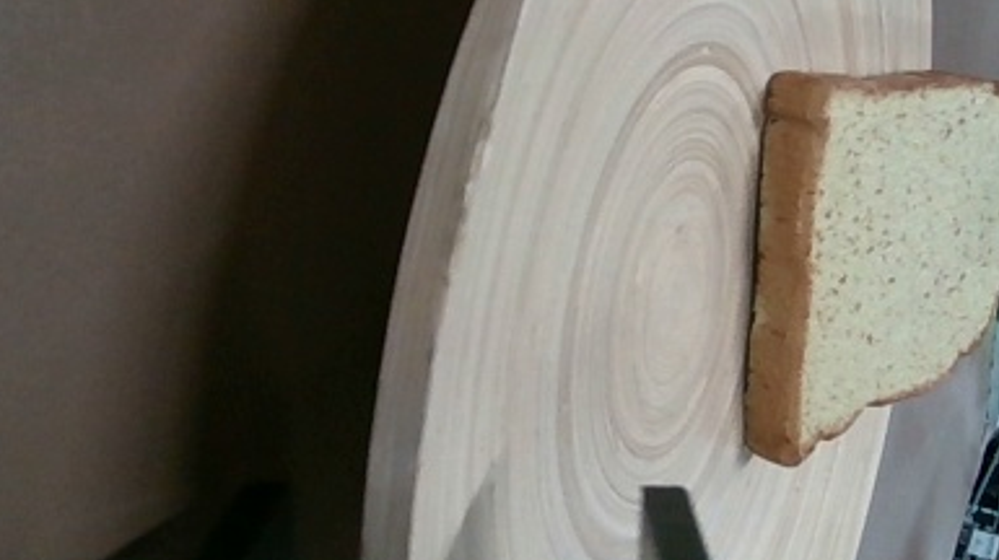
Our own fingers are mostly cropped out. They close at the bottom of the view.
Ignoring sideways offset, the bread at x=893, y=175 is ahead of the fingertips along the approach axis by 14.7cm.
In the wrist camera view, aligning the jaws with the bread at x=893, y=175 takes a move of 12.1cm to the right and 4.3cm up.
